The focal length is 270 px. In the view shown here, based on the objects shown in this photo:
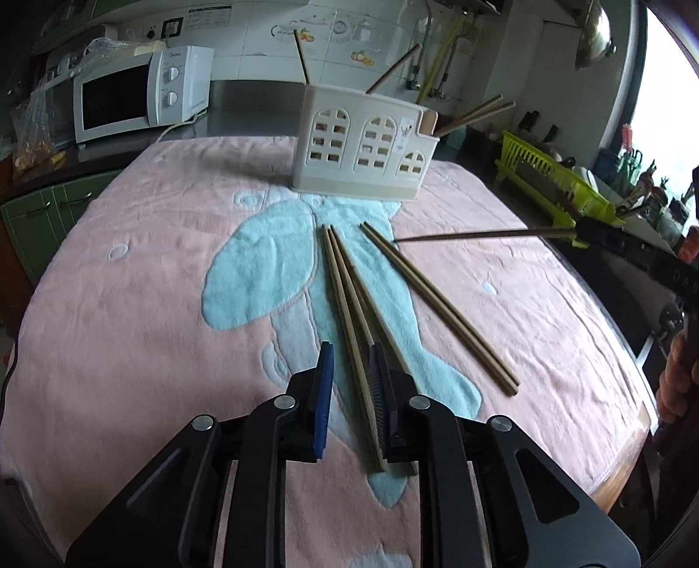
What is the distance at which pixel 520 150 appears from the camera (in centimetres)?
67.7

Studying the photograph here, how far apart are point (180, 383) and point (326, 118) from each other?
0.989 feet

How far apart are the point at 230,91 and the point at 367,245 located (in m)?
0.974

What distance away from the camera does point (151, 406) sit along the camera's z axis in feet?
0.388

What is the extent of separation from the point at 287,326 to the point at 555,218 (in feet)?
2.576

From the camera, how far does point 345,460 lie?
0.132m

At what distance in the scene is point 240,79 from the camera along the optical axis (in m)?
0.745

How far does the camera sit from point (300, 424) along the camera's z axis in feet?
0.231

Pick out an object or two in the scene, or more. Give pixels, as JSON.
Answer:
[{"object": "single brown wooden chopstick", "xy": [481, 236]}]

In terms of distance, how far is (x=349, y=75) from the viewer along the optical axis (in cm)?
85.4

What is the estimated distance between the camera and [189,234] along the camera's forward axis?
9.12 inches

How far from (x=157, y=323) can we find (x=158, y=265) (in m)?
0.065

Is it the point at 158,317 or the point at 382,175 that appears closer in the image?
the point at 158,317

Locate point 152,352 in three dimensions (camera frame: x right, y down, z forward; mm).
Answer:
(-137, 48, 143)

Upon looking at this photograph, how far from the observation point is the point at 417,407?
0.241 ft

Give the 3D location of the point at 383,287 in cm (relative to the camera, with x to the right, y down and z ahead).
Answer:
(2.8, 0.4, 24.4)

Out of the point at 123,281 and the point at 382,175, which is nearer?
the point at 123,281

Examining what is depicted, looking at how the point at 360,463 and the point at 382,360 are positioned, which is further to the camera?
the point at 360,463
